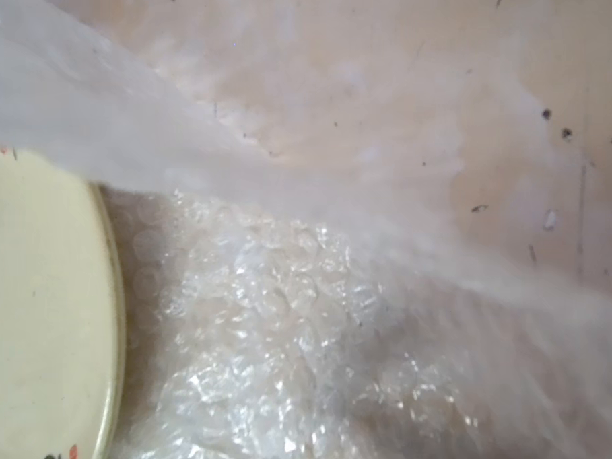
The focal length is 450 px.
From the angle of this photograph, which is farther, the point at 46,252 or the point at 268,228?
the point at 46,252

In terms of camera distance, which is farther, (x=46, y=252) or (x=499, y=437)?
(x=46, y=252)

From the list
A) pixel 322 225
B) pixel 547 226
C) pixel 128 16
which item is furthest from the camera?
pixel 128 16

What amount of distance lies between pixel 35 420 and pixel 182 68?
12.7 cm

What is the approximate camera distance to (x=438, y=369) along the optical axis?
10.2 centimetres

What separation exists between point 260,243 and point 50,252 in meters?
0.085

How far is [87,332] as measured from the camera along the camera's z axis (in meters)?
0.157

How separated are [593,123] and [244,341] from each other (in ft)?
0.328

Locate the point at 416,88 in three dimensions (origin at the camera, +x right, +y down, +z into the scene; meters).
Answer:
(0.027, -0.031, 0.106)

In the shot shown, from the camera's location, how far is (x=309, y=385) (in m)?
0.119

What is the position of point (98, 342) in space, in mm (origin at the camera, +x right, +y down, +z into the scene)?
(-65, 34, 151)

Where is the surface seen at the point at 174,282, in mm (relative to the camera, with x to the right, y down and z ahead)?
(-39, 15, 143)

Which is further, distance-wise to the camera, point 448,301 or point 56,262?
point 56,262

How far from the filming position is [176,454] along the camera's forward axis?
0.460 feet

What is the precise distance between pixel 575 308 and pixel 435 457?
45 mm

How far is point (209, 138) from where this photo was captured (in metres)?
0.137

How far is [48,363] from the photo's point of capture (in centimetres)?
16.7

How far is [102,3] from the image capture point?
160 millimetres

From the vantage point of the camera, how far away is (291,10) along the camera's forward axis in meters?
0.124

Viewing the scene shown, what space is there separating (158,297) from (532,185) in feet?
0.366

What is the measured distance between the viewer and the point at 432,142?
10.4cm

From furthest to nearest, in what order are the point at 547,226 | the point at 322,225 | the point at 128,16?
1. the point at 128,16
2. the point at 322,225
3. the point at 547,226

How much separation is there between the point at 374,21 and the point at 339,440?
0.099m
